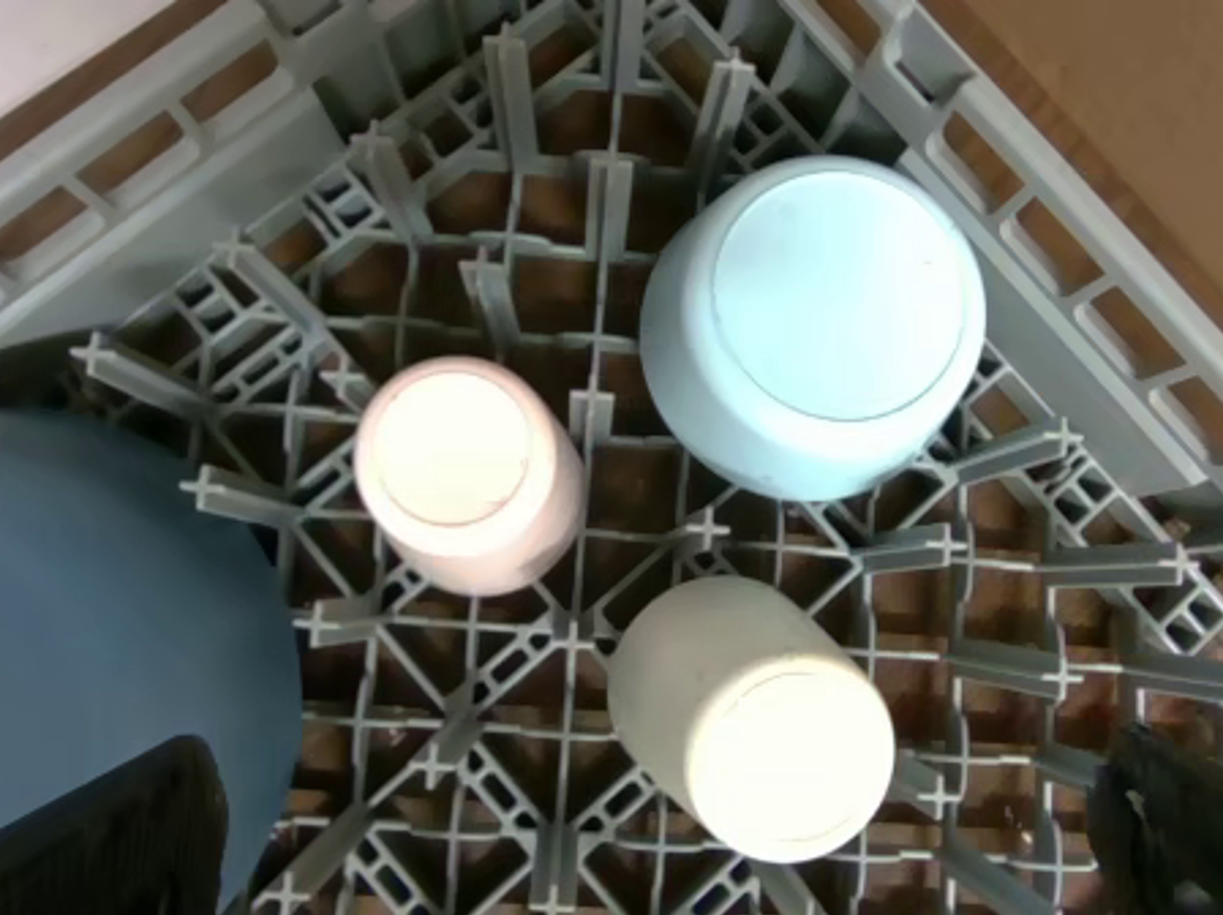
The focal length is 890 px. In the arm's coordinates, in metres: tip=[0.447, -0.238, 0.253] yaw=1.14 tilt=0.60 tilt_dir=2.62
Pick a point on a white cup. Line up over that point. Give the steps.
White cup: pixel (744, 706)
Going straight down, the gripper lands at: (604, 688)
Offset right in the image ≈ 0.035 m
Offset up in the image ≈ 0.001 m
Image right, in the arm's axes = (cos(yaw), sin(yaw)) = (cos(1.14), sin(1.14)) = (0.418, 0.909)
Image up, in the arm's axes = (-sin(yaw), cos(yaw)) = (-0.909, 0.418)
Move = offset right × image right + offset up × image up = 0.035 × (0.418, 0.909) + 0.001 × (-0.909, 0.418) = (0.014, 0.032) m
Target = tip + move = (0.447, -0.238) + (0.014, 0.032) = (0.461, -0.206) m
Length of the move = √(0.014² + 0.032²) = 0.035 m
Lined up before the move (within 0.02 m)? 0.035 ≥ 0.02, so no
